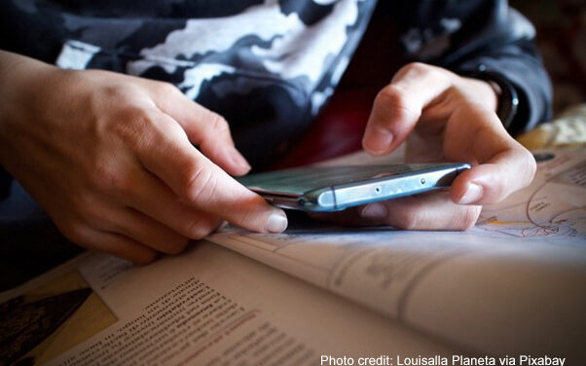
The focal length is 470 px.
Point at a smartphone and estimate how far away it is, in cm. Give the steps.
Pixel: (348, 184)
Opposite edges: (243, 184), (469, 166)
Size in pixels = √((469 - 243)² + (184 - 166)²) = 227 px
Real size ≈ 10.8 cm
Distance from the camera = focal length · real size / size in pixels = 470 · 10.8 / 227 = 22.4 cm
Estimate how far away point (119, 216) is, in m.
0.29
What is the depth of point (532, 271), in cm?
18.0
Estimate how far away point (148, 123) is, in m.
0.27
